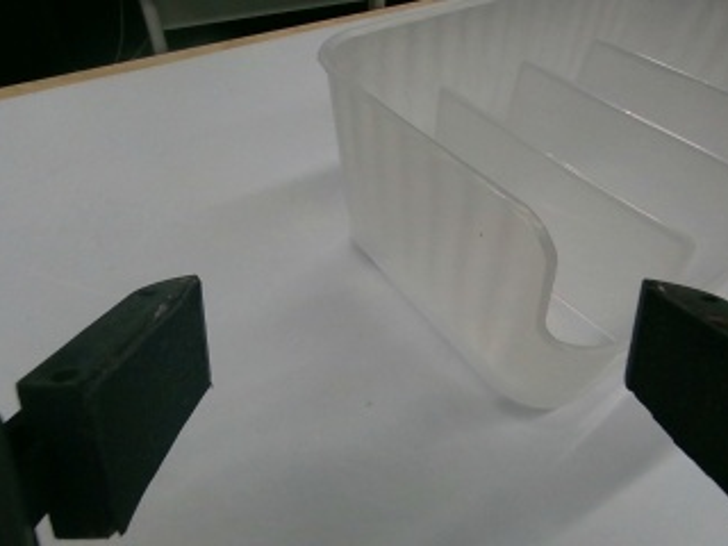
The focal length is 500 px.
Is the distance from the camera to the bin at 478,242 smaller than the distance from the camera to the point at 695,367? Yes or no?
No
depth check: the point at 114,401 beyond the point at 203,224? Yes or no?
No
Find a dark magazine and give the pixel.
Not in the image
If I'm looking through this camera, how far away is the point at 353,280 (mm)? Digits only.
228
